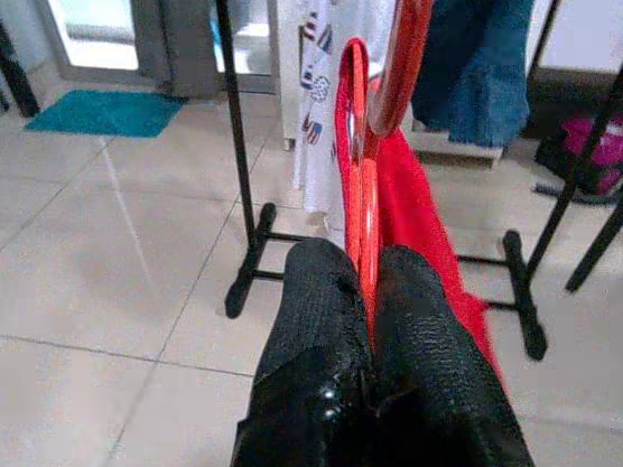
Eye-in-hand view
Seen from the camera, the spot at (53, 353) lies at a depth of 95.6 cm.
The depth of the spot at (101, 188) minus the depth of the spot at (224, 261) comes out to 21.9 cm.
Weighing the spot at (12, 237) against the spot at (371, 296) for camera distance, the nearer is the spot at (371, 296).
